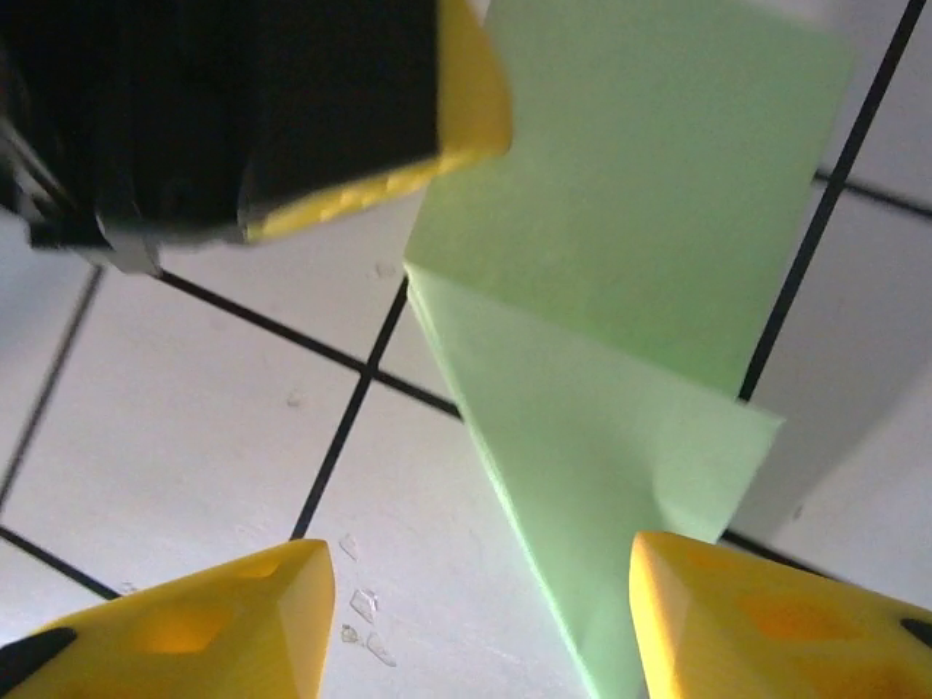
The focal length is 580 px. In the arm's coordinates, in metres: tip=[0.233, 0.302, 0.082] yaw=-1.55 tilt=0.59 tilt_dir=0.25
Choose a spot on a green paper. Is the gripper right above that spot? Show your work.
Green paper: pixel (597, 270)
Spot straight below the gripper: (512, 507)
Gap right in the picture ≈ 0.026 m
Gap up in the picture ≈ 0.065 m
Picture right, in the arm's axes = (cos(yaw), sin(yaw)) = (cos(-1.55), sin(-1.55)) = (0.021, -1.000)
Picture up, in the arm's axes = (-sin(yaw), cos(yaw)) = (1.000, 0.021)
Move = gap right * picture right + gap up * picture up = 0.026 * (0.021, -1.000) + 0.065 * (1.000, 0.021) = (0.066, -0.025) m
Target = tip + move = (0.233, 0.302) + (0.066, -0.025) = (0.299, 0.277) m
Length of the move = sqrt(0.066^2 + (-0.025)^2) = 0.071 m
Lined up (within 0.02 m)? 0.071 >= 0.02, so no
